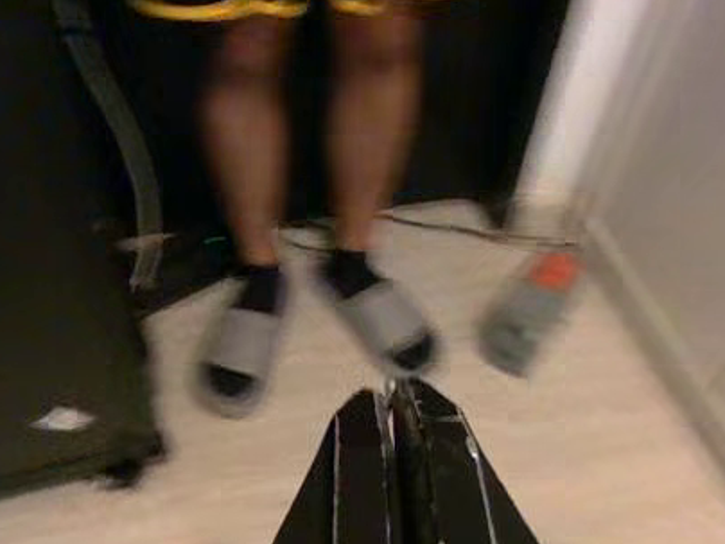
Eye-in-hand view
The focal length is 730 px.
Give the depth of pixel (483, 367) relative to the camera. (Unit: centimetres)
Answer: Its depth is about 110.5cm.
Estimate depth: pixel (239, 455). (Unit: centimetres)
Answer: About 97.5cm from the camera.
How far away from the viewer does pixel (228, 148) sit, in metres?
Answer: 0.896m from the camera.
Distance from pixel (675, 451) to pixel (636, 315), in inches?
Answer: ~8.4in
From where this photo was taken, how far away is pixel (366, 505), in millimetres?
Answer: Depth: 76mm.
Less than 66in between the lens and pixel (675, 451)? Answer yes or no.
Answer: yes
